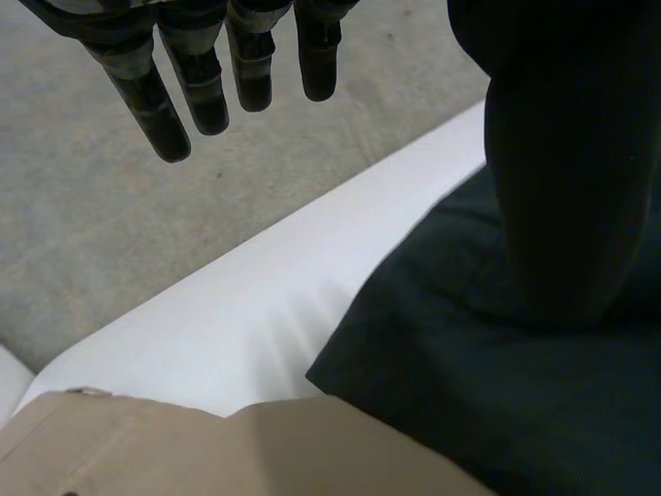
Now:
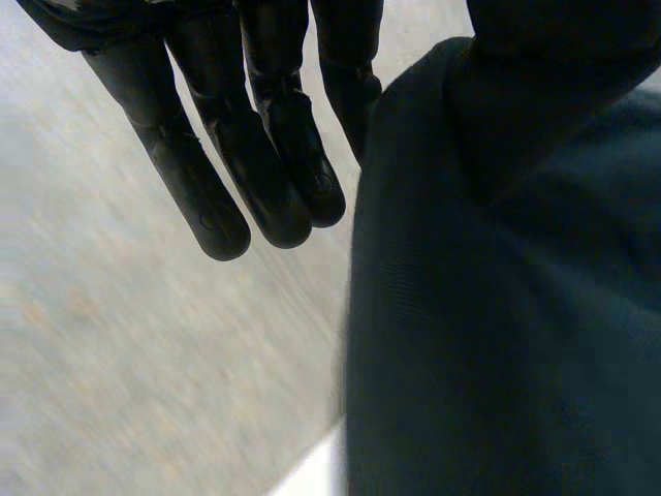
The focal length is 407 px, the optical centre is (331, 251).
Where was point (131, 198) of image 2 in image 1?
out of view
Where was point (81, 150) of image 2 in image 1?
out of view
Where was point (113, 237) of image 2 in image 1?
out of view
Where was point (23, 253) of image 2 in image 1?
out of view
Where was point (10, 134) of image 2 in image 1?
out of view
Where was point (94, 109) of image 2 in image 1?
out of view
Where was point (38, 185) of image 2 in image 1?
out of view
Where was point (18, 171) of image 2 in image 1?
out of view
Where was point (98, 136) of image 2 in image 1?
out of view
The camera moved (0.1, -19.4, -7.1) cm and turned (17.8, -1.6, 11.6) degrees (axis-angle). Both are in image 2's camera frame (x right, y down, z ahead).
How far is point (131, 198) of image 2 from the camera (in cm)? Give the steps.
In image 1: out of view, so can't triangulate
Depth ≈ 60.3 cm
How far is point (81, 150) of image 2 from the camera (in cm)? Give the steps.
In image 1: out of view, so can't triangulate
Depth ≈ 58.3 cm
